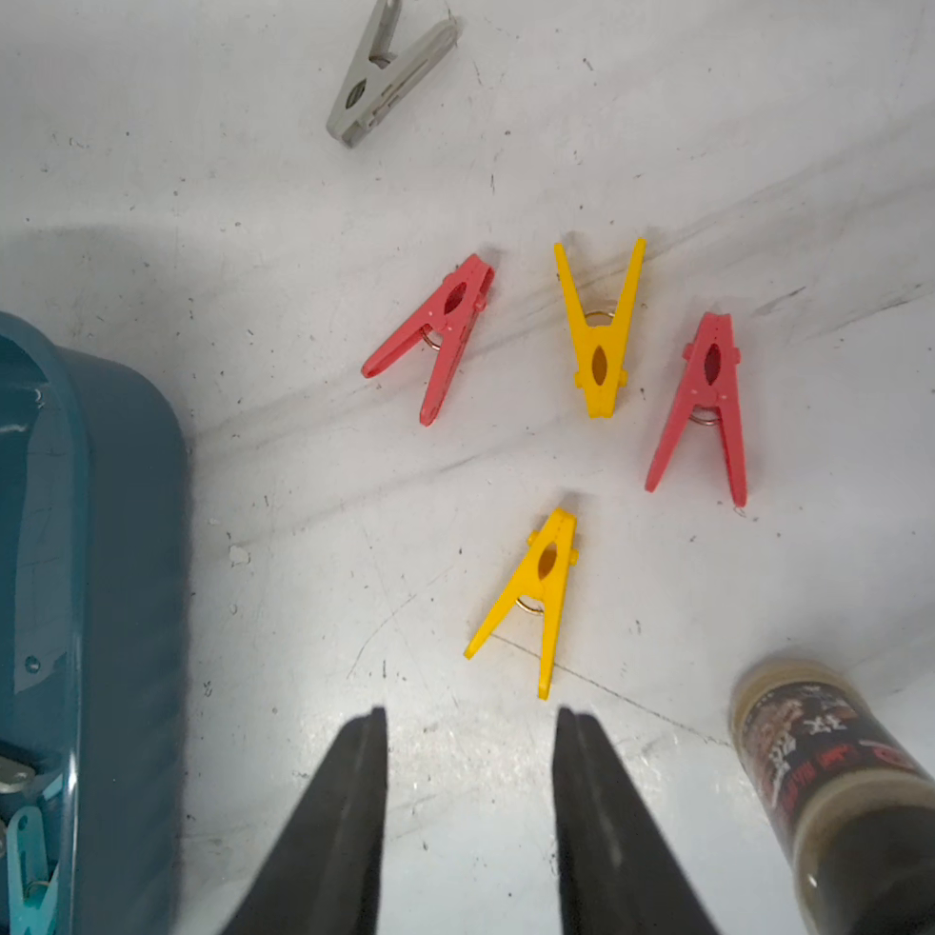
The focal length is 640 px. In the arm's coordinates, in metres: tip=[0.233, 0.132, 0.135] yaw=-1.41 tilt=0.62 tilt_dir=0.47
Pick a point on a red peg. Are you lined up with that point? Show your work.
Red peg: pixel (439, 339)
Spot straight below the gripper: (550, 601)
Offset right in the picture ≈ -0.039 m
Offset up in the picture ≈ 0.081 m
Picture right, in the arm's axes = (cos(yaw), sin(yaw)) = (cos(-1.41), sin(-1.41)) = (0.160, -0.987)
Picture up, in the arm's axes = (-sin(yaw), cos(yaw)) = (0.987, 0.160)
Move = offset right × picture right + offset up × picture up = -0.039 × (0.160, -0.987) + 0.081 × (0.987, 0.160) = (0.074, 0.051) m
Goal = tip + move = (0.233, 0.132) + (0.074, 0.051) = (0.307, 0.183) m
Distance to move = √(0.074² + 0.051²) = 0.090 m
Lined up (within 0.02 m)? 0.090 ≥ 0.02, so no
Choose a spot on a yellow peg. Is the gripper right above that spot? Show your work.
Yellow peg: pixel (534, 596)
Spot straight below the gripper: (550, 601)
Offset right in the picture ≈ -0.005 m
Offset up in the picture ≈ 0.001 m
Picture right, in the arm's axes = (cos(yaw), sin(yaw)) = (cos(-1.41), sin(-1.41)) = (0.160, -0.987)
Picture up, in the arm's axes = (-sin(yaw), cos(yaw)) = (0.987, 0.160)
Move = offset right × picture right + offset up × picture up = -0.005 × (0.160, -0.987) + 0.001 × (0.987, 0.160) = (0.000, 0.005) m
Goal = tip + move = (0.233, 0.132) + (0.000, 0.005) = (0.233, 0.137) m
Distance to move = √(0.000² + 0.005²) = 0.005 m
Lined up (within 0.02 m)? 0.005 < 0.02, so yes
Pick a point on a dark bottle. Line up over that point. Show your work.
Dark bottle: pixel (856, 803)
Spot straight below the gripper: (550, 601)
Offset right in the picture ≈ 0.065 m
Offset up in the picture ≈ -0.022 m
Picture right, in the arm's axes = (cos(yaw), sin(yaw)) = (cos(-1.41), sin(-1.41)) = (0.160, -0.987)
Picture up, in the arm's axes = (-sin(yaw), cos(yaw)) = (0.987, 0.160)
Move = offset right × picture right + offset up × picture up = 0.065 × (0.160, -0.987) + (-0.022) × (0.987, 0.160) = (-0.011, -0.068) m
Goal = tip + move = (0.233, 0.132) + (-0.011, -0.068) = (0.222, 0.064) m
Distance to move = √((-0.011)² + (-0.068)²) = 0.069 m
Lined up to begin with (within 0.02 m)? 0.069 ≥ 0.02, so no
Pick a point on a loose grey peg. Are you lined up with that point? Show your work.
Loose grey peg: pixel (385, 72)
Spot straight below the gripper: (550, 601)
Offset right in the picture ≈ -0.059 m
Offset up in the picture ≈ 0.174 m
Picture right, in the arm's axes = (cos(yaw), sin(yaw)) = (cos(-1.41), sin(-1.41)) = (0.160, -0.987)
Picture up, in the arm's axes = (-sin(yaw), cos(yaw)) = (0.987, 0.160)
Move = offset right × picture right + offset up × picture up = -0.059 × (0.160, -0.987) + 0.174 × (0.987, 0.160) = (0.162, 0.086) m
Goal = tip + move = (0.233, 0.132) + (0.162, 0.086) = (0.395, 0.218) m
Distance to move = √(0.162² + 0.086²) = 0.183 m
Lined up (within 0.02 m)? 0.183 ≥ 0.02, so no
